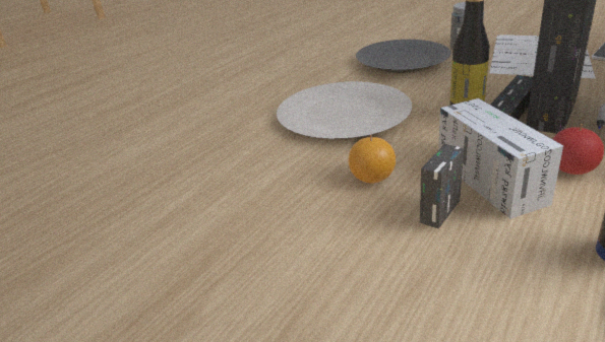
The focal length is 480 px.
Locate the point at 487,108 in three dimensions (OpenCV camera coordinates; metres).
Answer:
(0.271, -0.092, 0.684)

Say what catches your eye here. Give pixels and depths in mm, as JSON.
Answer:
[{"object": "plate", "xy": [403, 55], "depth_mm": 1181}, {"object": "box", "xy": [561, 49], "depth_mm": 713}]

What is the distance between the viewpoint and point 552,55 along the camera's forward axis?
724mm

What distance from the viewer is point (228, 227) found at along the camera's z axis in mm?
659

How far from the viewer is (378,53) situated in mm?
1196

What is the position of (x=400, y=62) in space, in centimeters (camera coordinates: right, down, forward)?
(23.6, -26.3, 113.9)

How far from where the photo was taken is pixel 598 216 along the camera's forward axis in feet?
1.945

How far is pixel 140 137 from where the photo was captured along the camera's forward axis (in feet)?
3.057

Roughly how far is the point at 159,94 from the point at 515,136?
803 millimetres

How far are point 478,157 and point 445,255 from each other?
15.6cm

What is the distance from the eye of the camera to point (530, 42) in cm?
118.7

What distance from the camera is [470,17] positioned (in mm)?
750

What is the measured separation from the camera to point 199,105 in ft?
3.419
